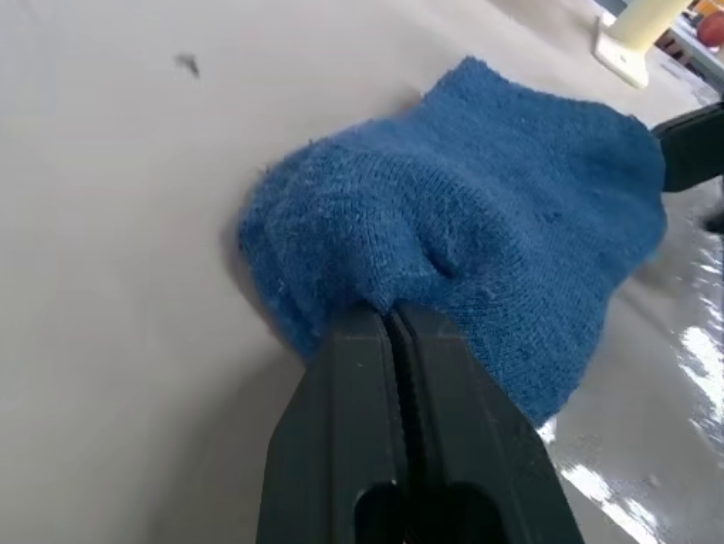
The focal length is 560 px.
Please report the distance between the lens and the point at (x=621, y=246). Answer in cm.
approximately 15.8 centimeters
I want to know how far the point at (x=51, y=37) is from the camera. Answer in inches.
approximately 4.8 inches
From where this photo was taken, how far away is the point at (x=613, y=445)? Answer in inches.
approximately 5.2 inches
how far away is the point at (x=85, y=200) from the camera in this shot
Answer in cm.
approximately 9.9 centimeters
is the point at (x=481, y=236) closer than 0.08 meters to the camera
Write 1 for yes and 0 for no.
0
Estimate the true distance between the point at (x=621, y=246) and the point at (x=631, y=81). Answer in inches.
approximately 11.6 inches
